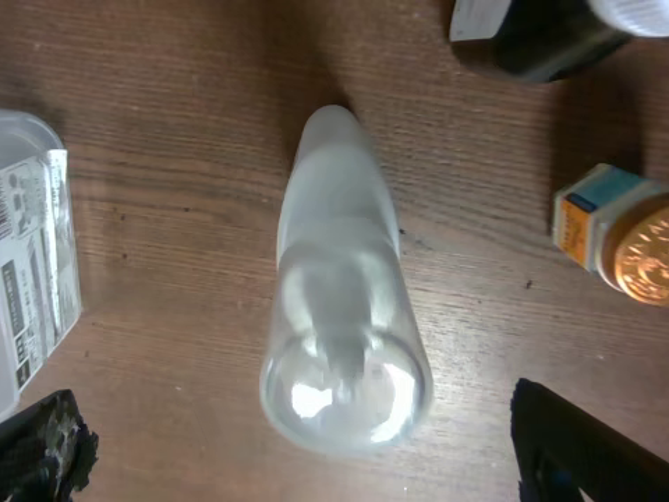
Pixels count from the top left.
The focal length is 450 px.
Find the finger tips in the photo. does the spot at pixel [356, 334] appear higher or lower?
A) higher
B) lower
A) higher
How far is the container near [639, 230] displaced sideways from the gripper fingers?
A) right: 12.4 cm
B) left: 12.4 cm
A) right: 12.4 cm
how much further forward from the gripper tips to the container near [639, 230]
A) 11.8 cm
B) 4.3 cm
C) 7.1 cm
C) 7.1 cm
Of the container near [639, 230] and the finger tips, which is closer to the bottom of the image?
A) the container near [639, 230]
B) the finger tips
B) the finger tips
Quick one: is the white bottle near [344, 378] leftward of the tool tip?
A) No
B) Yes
A) No
